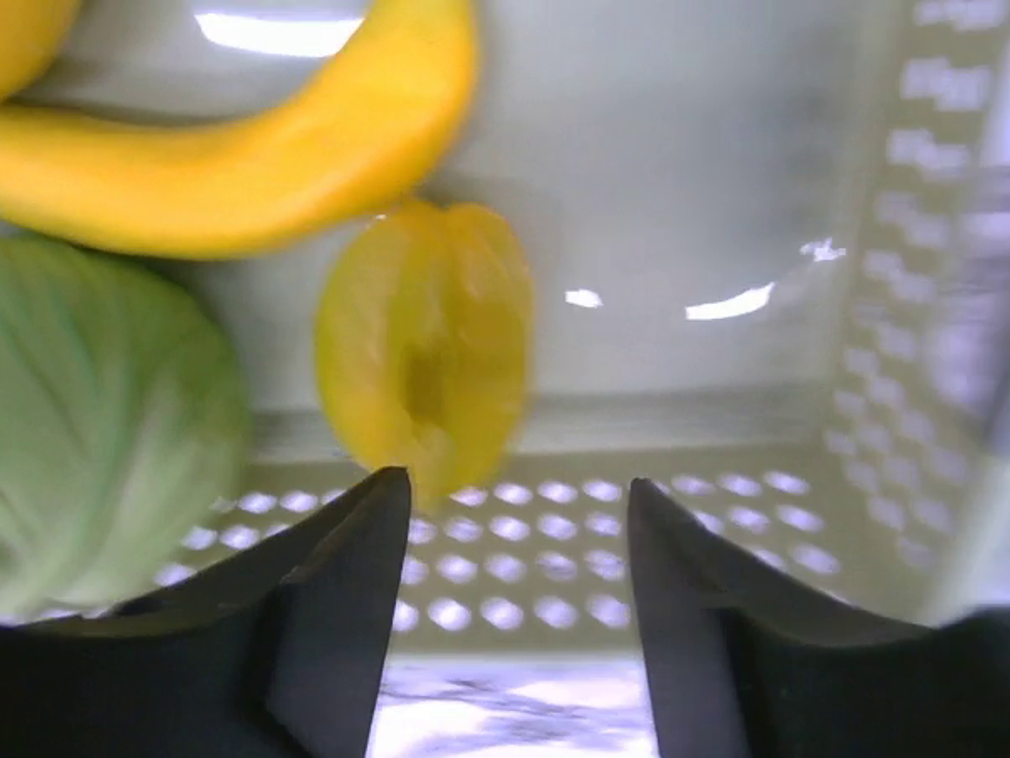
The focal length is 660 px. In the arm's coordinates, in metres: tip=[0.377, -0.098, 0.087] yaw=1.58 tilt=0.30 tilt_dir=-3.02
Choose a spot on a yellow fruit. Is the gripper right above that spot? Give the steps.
Yellow fruit: pixel (423, 317)
Where the gripper would land: (521, 417)
Gap right in the image ≈ -0.023 m
Gap up in the image ≈ 0.029 m
Image right, in the arm's axes = (cos(yaw), sin(yaw)) = (cos(1.58), sin(1.58)) = (-0.009, 1.000)
Image up, in the arm's axes = (-sin(yaw), cos(yaw)) = (-1.000, -0.009)
Move = gap right · image right + gap up · image up = -0.023 · (-0.009, 1.000) + 0.029 · (-1.000, -0.009) = (-0.029, -0.023) m
New position = tip + move = (0.377, -0.098) + (-0.029, -0.023) = (0.348, -0.121) m
Distance to move = √((-0.029)² + (-0.023)²) = 0.037 m
Lined up (within 0.02 m)? 0.037 ≥ 0.02, so no
